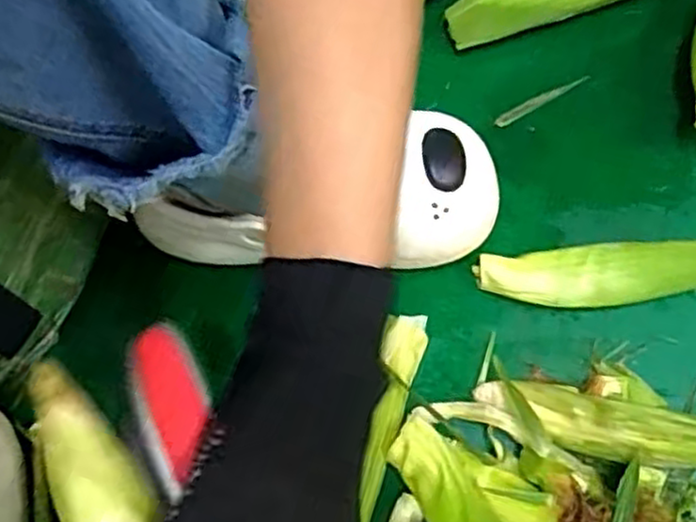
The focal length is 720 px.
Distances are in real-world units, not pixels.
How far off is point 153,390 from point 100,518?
0.146 ft

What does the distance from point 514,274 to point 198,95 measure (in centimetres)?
26.7

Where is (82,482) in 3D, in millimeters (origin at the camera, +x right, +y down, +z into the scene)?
(-83, 71, 265)

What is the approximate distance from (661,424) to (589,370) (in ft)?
0.22

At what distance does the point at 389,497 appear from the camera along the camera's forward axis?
0.47 m

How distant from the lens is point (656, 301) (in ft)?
1.57

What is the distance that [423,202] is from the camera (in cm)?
46.9

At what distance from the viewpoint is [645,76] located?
0.55m

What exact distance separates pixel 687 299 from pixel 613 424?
11.6 cm

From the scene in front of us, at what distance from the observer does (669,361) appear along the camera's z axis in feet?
1.54

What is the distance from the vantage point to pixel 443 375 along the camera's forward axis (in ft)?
1.65

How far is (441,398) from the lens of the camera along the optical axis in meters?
0.49

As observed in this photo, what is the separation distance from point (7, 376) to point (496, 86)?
417 mm

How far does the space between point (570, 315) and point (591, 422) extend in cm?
8.3

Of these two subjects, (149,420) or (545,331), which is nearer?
(149,420)

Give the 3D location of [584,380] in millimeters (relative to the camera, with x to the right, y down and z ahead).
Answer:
(164, 81, 475)

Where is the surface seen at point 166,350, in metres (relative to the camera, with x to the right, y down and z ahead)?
(-0.064, 0.032, 0.288)

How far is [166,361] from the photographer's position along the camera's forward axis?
288 millimetres

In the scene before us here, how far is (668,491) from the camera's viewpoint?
438 millimetres
